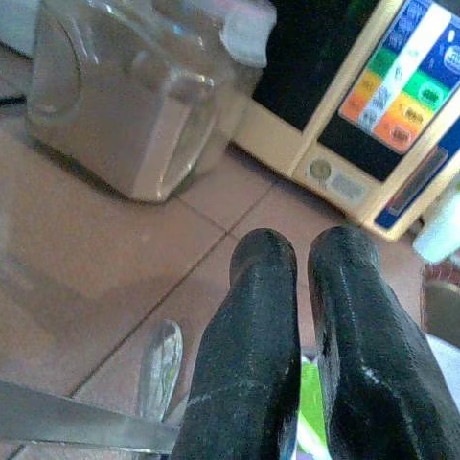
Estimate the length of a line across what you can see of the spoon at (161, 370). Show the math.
Physical span: about 1.8 cm
Edge pixels: (141, 366), (177, 374)
Apparent span = sqrt((177 - 141)^2 + (374 - 366)^2) = 37 px
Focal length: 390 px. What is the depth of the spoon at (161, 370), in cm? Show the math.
Distance from the camera = focal length * physical span / apparent span = 390 * 1.8 / 37 = 19.0 cm
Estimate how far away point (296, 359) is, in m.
0.06
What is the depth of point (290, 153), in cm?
35.1
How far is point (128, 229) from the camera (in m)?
0.25
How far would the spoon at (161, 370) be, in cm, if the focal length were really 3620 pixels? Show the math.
Distance from the camera = focal length * physical span / apparent span = 3620 * 1.8 / 37 = 176.1 cm
